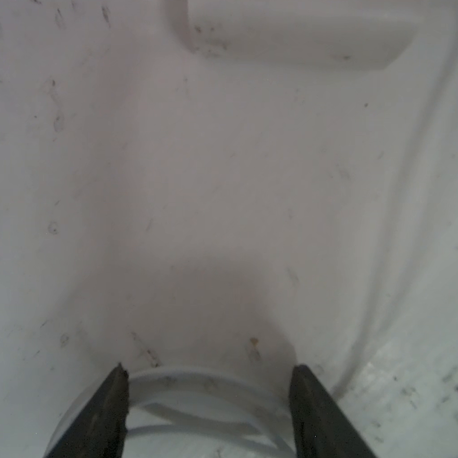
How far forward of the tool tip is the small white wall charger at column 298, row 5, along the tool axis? 3.0 cm from the fingertips.
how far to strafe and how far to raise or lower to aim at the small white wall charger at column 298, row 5 Shift it 2.4 cm right and 9.6 cm up.
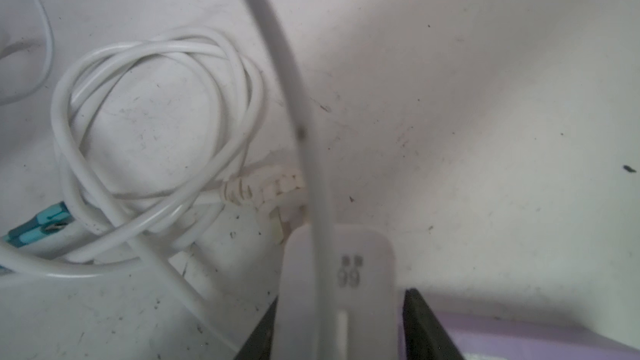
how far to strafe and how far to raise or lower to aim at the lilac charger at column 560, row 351 Shift it 8.4 cm right and 2.3 cm down.
